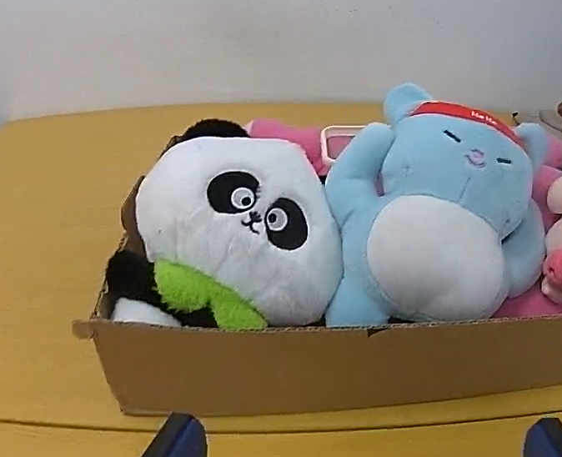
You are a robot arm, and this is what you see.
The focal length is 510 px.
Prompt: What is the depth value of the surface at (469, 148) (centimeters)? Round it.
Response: ~33 cm

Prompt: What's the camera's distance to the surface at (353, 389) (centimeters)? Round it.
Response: ~32 cm

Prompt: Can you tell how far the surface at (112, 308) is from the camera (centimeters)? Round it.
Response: ~33 cm

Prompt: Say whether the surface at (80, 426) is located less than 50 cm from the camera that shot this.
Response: Yes

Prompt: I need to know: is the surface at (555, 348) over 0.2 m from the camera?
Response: Yes

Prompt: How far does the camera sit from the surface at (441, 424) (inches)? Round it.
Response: ~13 in

